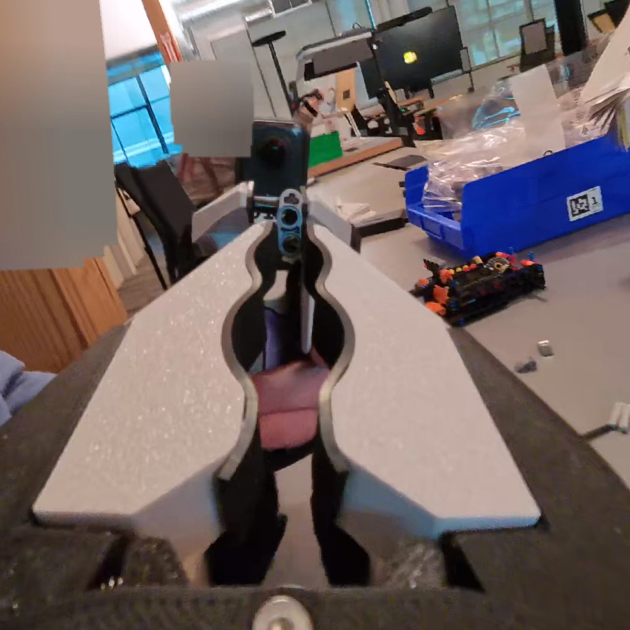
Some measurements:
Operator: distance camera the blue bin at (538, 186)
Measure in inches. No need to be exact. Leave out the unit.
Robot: 23
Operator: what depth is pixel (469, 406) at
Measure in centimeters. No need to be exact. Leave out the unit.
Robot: 8
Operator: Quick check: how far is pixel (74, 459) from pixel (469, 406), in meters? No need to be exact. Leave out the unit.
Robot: 0.06
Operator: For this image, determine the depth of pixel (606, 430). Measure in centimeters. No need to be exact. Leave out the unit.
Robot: 32
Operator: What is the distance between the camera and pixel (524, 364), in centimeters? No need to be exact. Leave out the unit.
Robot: 40
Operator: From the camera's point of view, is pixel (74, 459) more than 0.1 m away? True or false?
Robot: False.
